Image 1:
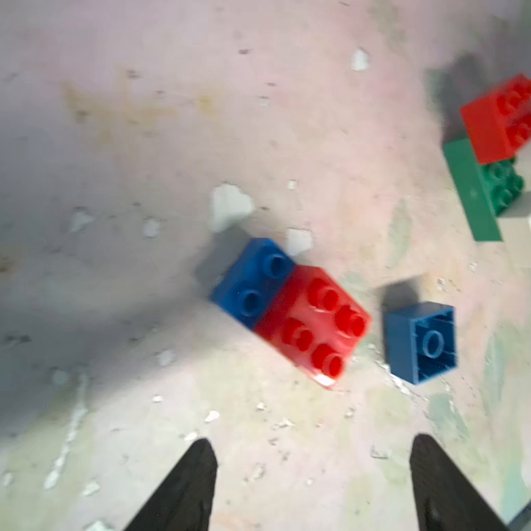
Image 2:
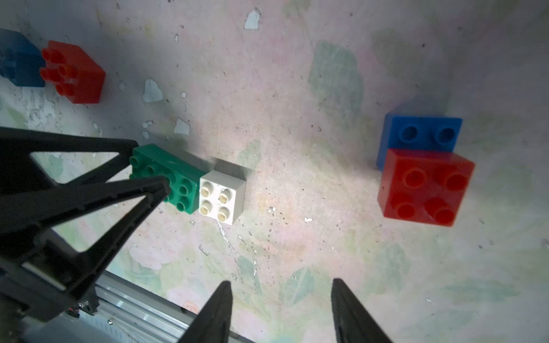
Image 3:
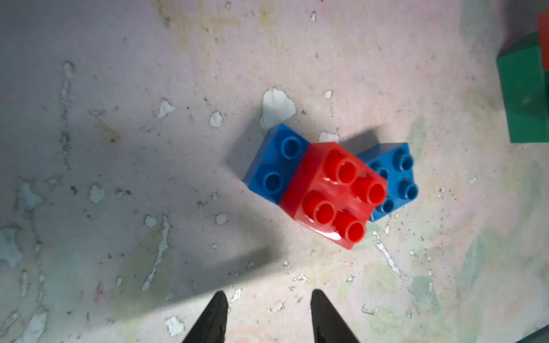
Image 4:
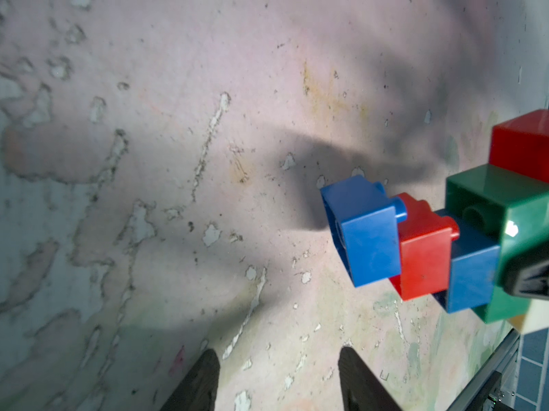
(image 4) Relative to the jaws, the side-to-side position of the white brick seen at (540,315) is 14 cm to the right.
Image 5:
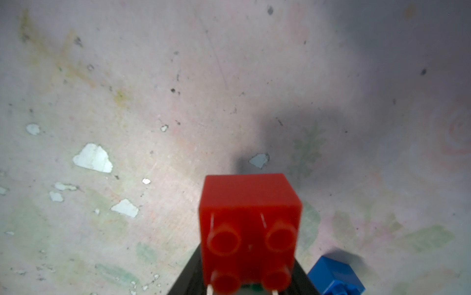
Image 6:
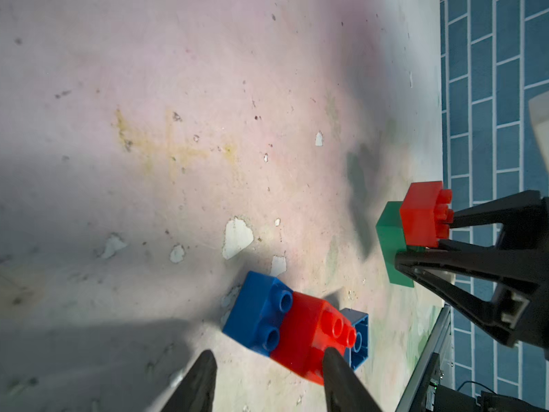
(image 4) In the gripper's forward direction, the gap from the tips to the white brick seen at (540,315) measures 2 cm.
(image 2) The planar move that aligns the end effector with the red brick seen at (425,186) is 7 cm to the right and 4 cm up.
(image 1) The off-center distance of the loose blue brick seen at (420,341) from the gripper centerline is 5 cm to the right.
